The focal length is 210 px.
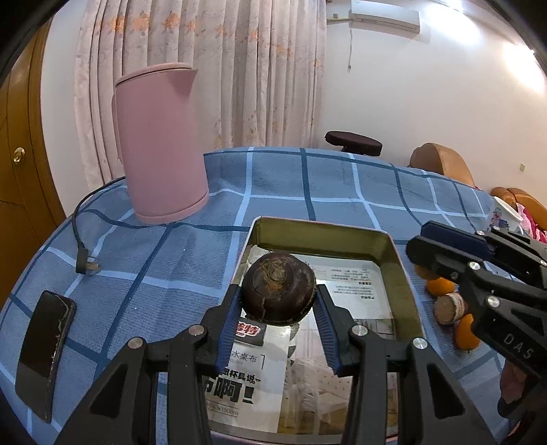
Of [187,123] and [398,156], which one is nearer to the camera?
[187,123]

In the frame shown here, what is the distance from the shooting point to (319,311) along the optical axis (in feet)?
0.322

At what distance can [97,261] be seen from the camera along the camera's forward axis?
0.205 metres

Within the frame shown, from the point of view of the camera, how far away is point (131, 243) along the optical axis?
0.780ft

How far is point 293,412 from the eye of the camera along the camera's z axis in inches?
4.30

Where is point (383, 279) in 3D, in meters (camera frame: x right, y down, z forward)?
(0.119, 0.047, 0.207)

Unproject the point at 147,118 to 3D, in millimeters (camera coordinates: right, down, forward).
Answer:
(-160, -146, 197)

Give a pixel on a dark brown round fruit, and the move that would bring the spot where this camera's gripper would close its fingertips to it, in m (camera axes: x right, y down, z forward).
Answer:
(279, 288), offset (0.002, -0.009, -0.028)

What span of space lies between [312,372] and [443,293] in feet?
0.566

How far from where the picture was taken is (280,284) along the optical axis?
4.08 inches

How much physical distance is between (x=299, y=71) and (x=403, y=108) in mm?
1290

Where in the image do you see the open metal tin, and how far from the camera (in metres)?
[398, 260], 0.174 metres

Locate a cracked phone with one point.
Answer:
(44, 353)

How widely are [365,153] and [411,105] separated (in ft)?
3.163

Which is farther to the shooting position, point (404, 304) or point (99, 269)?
point (99, 269)

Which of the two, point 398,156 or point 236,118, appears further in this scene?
point 398,156

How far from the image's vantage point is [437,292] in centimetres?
18.3

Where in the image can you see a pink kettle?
(161, 144)

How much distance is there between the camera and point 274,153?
38.7 cm

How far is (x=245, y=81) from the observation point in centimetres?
106.0

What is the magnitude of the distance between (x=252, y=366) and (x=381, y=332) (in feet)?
0.384
